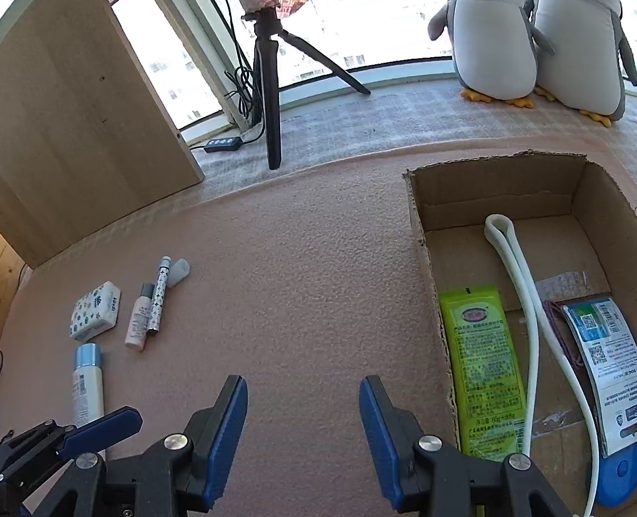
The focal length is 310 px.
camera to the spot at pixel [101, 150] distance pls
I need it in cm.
34.9

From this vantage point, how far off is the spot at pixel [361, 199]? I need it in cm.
28.7

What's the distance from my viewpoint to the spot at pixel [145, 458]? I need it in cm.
5.8

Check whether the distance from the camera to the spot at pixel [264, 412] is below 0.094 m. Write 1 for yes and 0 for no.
0

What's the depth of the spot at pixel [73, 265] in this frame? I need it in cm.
42.7

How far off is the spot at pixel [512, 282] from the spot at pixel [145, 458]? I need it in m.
0.232

